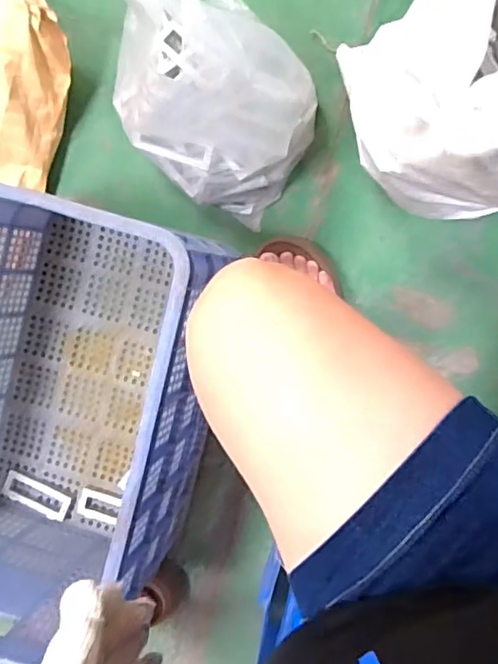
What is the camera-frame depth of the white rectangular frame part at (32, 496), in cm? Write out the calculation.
Edge pixels: (5, 480), (68, 511)
Real size across the view: about 11.6 cm
Apparent size = sqrt((68 - 5)^2 + (511 - 480)^2) = 70 px
Focal length: about 550 px
Depth = focal length * real size / apparent size = 550 * 11.6 / 70 = 91.1 cm
